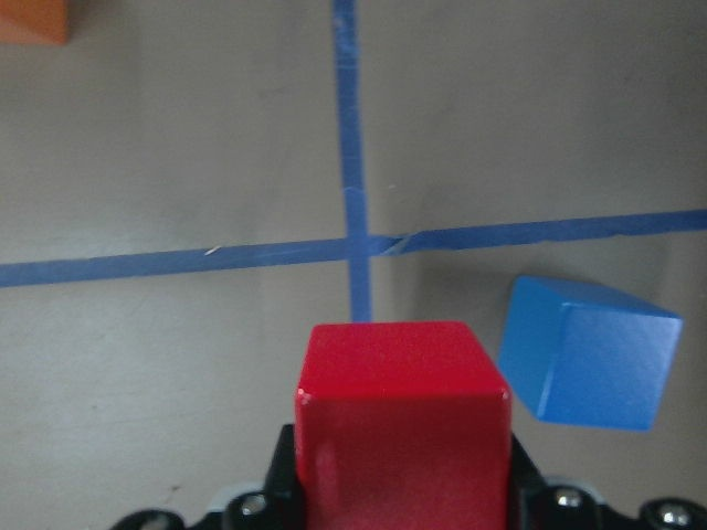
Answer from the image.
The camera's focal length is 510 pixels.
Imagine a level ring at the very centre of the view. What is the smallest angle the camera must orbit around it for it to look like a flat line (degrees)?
79 deg
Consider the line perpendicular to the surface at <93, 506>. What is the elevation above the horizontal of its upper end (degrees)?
90 deg
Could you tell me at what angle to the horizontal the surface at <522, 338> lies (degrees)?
90 deg
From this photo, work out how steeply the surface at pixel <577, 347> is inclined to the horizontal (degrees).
4 deg
